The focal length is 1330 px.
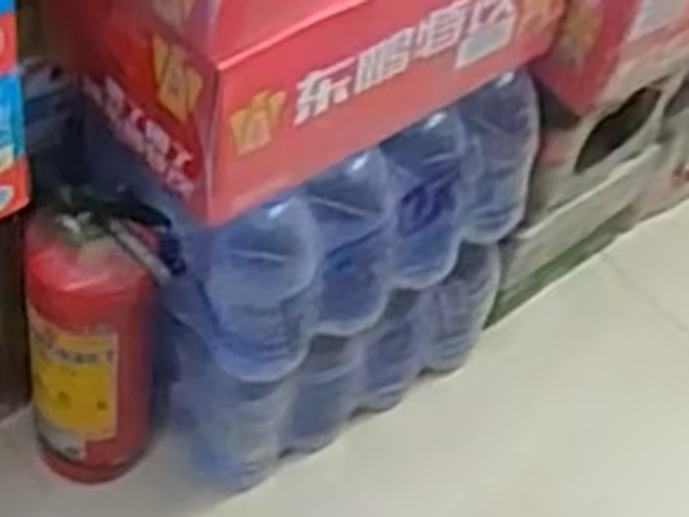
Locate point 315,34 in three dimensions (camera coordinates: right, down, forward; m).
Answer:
(-0.024, -0.175, 1.047)

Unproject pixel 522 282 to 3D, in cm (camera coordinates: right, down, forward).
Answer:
(22.2, 3.0, 170.4)

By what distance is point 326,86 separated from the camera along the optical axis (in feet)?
3.622

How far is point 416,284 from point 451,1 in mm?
377

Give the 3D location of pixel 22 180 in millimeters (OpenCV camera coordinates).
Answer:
(-266, -64, 1079)

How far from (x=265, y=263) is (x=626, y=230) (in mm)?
803

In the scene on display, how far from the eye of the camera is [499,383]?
189.1 cm

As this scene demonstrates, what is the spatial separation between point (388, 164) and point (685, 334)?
712 mm

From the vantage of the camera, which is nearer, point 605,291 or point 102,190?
point 102,190

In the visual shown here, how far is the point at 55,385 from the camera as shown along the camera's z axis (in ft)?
4.468

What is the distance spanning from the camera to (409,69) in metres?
1.164

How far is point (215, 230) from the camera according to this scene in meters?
1.181

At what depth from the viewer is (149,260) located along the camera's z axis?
1226mm

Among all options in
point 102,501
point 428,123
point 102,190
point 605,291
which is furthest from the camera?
point 605,291

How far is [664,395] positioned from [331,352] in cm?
63.7

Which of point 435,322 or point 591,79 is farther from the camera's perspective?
point 435,322

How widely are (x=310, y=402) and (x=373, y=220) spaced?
28.2cm

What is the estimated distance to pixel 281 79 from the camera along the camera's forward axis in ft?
3.468

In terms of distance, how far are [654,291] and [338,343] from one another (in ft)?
2.052

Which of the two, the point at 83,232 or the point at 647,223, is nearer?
the point at 83,232

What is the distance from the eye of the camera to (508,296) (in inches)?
67.94

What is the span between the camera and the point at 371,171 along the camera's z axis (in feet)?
4.153

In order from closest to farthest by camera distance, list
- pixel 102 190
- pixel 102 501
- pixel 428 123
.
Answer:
pixel 102 190 < pixel 428 123 < pixel 102 501
